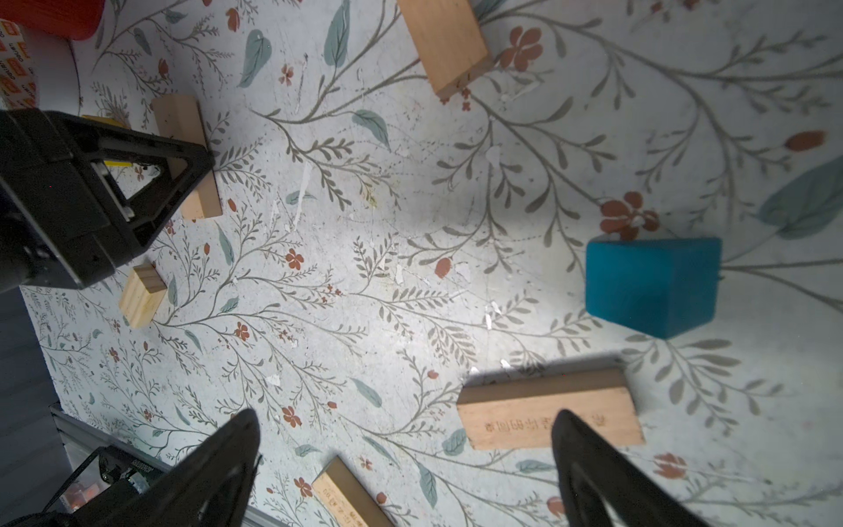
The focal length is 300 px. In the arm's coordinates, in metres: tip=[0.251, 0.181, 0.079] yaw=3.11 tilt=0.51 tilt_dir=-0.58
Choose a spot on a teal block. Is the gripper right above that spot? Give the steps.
Teal block: at (652, 284)
Going straight down, the gripper lands at: (460, 331)
Error right in the picture ~ 0.071 m
Error up in the picture ~ 0.039 m
Picture right, in the arm's axes = (cos(yaw), sin(yaw)) = (cos(3.11), sin(3.11)) = (-1.000, 0.032)
Picture up, in the arm's axes = (-sin(yaw), cos(yaw)) = (-0.032, -1.000)
Move = error right * picture right + error up * picture up = 0.071 * (-1.000, 0.032) + 0.039 * (-0.032, -1.000) = (-0.072, -0.037) m
Target = tip + move = (0.251, 0.181) + (-0.072, -0.037) = (0.179, 0.144) m
Length of the move = sqrt((-0.072)**2 + (-0.037)**2) = 0.081 m
Lined up (within 0.02 m)? 0.081 >= 0.02, so no
